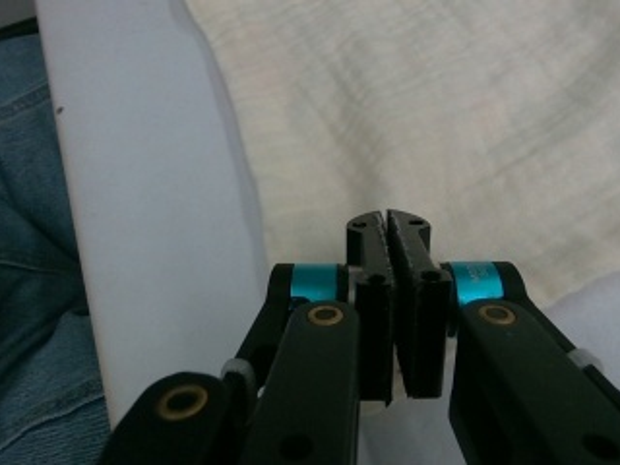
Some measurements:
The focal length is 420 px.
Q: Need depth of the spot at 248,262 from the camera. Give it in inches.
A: approximately 4.8 inches
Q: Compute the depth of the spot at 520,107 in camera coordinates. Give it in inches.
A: approximately 5.0 inches
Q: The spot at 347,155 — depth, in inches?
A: approximately 5.2 inches
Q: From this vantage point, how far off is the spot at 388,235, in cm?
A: approximately 9.7 centimeters
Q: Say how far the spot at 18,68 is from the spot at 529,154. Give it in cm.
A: approximately 32.4 centimeters
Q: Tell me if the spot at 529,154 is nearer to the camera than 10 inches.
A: yes
